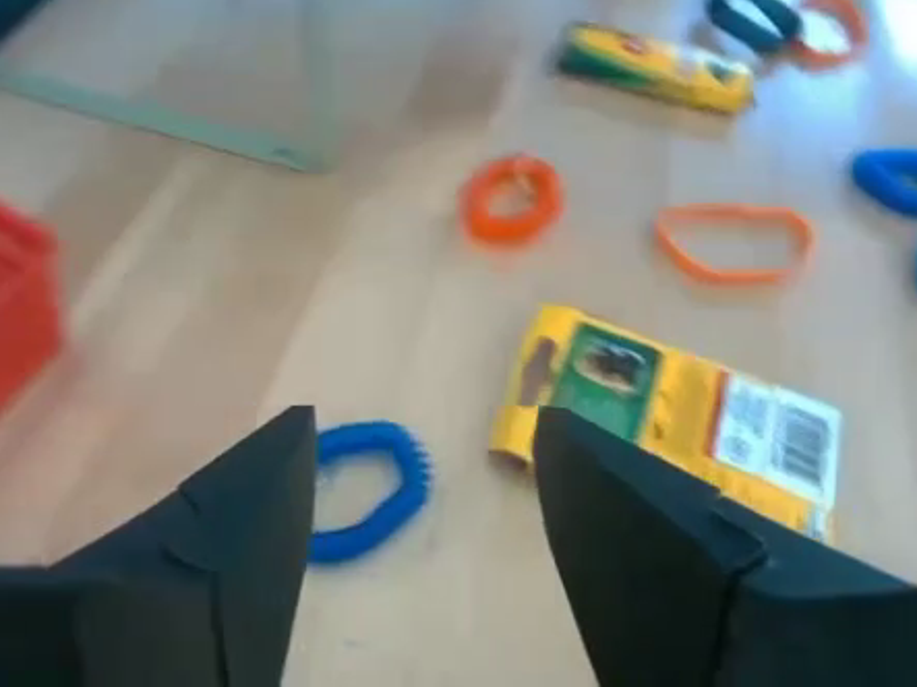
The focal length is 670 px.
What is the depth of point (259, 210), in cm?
31.3
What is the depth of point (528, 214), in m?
0.308
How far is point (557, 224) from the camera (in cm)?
30.9
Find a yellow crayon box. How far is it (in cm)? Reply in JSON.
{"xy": [731, 427], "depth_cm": 23.6}
